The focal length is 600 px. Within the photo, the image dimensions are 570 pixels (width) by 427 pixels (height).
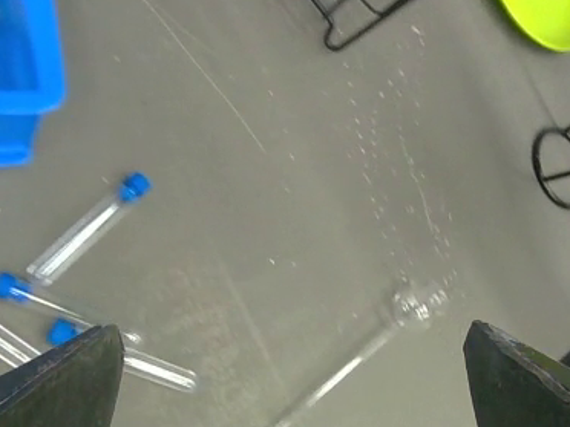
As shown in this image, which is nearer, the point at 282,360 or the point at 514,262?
the point at 282,360

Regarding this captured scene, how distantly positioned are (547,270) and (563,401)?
0.477 meters

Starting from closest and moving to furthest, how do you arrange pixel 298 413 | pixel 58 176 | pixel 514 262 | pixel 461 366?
pixel 58 176 → pixel 298 413 → pixel 461 366 → pixel 514 262

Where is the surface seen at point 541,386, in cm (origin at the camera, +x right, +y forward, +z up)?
(4.4, 10.0, -3.0)

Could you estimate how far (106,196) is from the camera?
0.354 m

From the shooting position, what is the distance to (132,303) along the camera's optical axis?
34.5cm

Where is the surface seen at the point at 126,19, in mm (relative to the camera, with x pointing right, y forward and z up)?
(-102, 393, 124)

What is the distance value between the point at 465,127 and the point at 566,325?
0.197 m

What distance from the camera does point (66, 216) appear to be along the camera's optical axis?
1.117 ft

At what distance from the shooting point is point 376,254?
44.1 cm

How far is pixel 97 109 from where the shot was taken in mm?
367

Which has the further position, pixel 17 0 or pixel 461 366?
pixel 461 366

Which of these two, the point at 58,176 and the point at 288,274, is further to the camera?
the point at 288,274

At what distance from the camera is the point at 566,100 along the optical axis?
1.995 feet

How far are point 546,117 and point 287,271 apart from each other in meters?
0.338

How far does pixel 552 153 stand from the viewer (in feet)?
1.882

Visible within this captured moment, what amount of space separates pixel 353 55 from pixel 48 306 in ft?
0.981

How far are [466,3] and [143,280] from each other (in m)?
0.405

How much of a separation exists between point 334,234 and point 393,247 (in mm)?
52

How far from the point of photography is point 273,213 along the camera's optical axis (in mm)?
407

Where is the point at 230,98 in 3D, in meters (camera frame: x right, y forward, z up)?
(-0.037, 0.415, 0.077)

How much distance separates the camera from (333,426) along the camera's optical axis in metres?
0.385

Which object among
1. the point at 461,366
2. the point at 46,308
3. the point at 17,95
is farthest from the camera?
the point at 461,366
